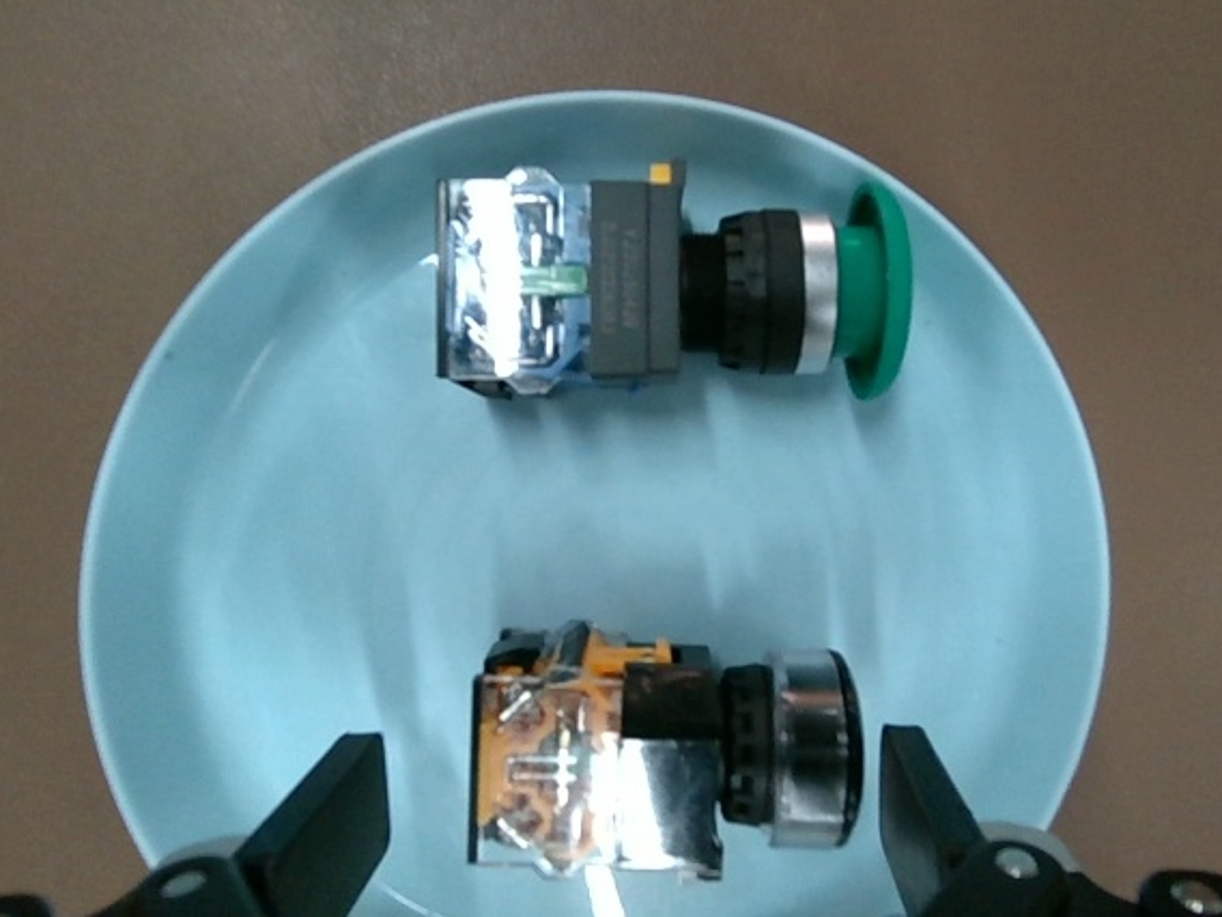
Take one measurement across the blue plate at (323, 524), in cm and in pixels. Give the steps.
Physical span: about 18.0 cm
Edge pixels: (91, 515), (1102, 515)
Span in the image = 1102 - 91 = 1011 px
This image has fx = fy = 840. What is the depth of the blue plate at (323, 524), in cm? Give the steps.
Depth = focal length * physical span / span in the image = 840 * 18.0 / 1011 = 15.0 cm
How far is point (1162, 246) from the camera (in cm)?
17.8
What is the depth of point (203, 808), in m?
0.153
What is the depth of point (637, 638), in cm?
16.9
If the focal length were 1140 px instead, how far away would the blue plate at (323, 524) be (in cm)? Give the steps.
Depth = focal length * physical span / span in the image = 1140 * 18.0 / 1011 = 20.3 cm
